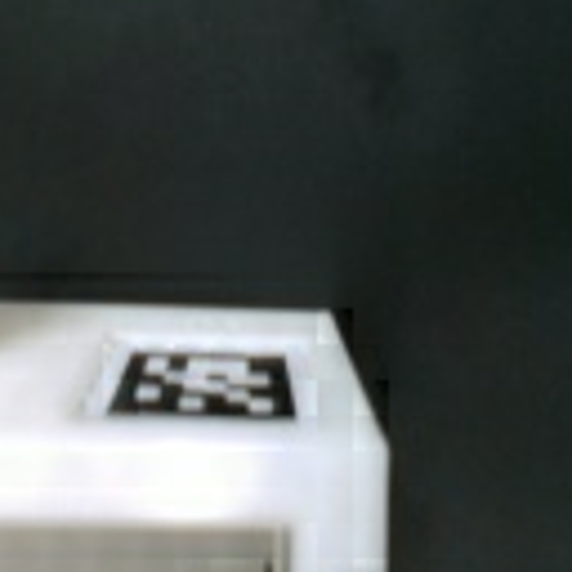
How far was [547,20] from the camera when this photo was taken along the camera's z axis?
0.10m

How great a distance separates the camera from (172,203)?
0.11 metres

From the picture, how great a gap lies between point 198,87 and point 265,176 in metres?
0.01

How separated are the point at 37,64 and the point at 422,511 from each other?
72 mm

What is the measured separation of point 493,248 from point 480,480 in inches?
0.79

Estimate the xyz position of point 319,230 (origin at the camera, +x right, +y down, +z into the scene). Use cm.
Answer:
(0.5, -0.5, 10.7)

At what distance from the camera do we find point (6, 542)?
92mm

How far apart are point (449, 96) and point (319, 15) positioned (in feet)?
0.07

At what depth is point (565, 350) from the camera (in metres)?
0.11

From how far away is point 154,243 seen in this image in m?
0.11

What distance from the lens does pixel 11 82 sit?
11.0cm

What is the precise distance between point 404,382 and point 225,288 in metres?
0.03

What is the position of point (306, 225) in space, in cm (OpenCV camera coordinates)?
(0.3, -0.5, 10.8)

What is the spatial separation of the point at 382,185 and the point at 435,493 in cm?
2.8

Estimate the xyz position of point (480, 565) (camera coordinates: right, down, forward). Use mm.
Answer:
(30, 24, 110)

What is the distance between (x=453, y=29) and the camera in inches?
4.04

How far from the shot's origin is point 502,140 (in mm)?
104

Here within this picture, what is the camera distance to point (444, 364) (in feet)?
0.35
